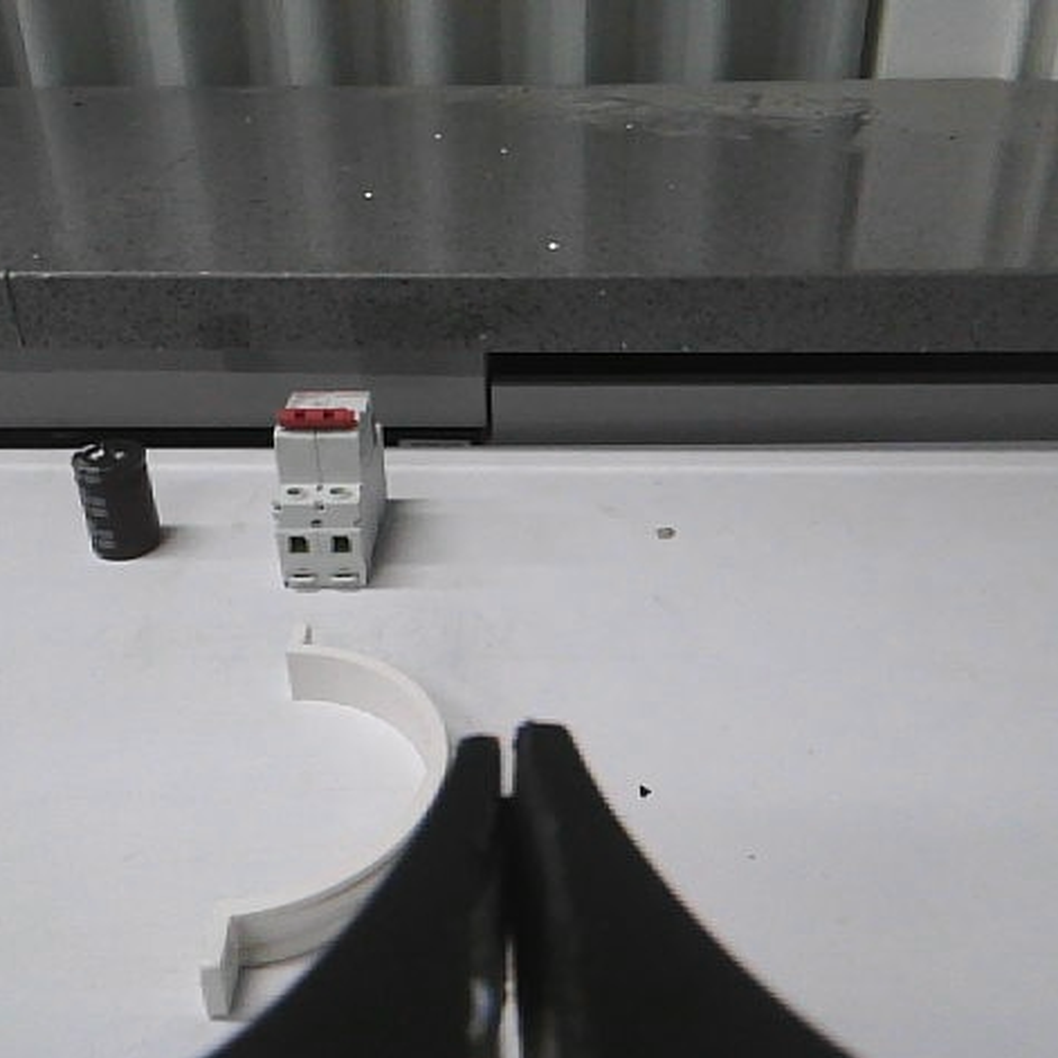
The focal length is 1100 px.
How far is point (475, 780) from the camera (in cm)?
9.9
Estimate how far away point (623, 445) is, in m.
0.586
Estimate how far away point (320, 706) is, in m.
0.404
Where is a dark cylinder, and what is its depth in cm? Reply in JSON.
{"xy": [111, 472], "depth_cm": 46.9}
